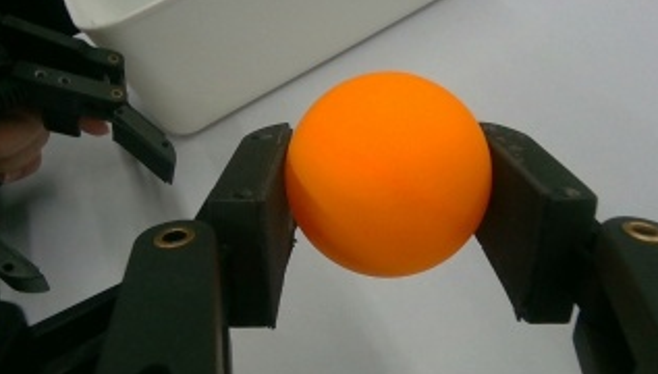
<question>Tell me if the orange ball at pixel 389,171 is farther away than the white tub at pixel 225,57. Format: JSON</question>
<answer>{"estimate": false}</answer>
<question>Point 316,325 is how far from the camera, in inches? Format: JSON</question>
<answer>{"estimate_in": 8.4}</answer>
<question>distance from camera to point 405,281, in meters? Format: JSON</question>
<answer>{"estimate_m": 0.214}</answer>
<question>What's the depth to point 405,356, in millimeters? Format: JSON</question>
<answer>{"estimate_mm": 194}</answer>
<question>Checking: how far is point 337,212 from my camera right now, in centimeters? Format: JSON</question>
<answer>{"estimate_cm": 7.8}</answer>
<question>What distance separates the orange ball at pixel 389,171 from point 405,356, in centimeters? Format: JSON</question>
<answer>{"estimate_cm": 14.3}</answer>
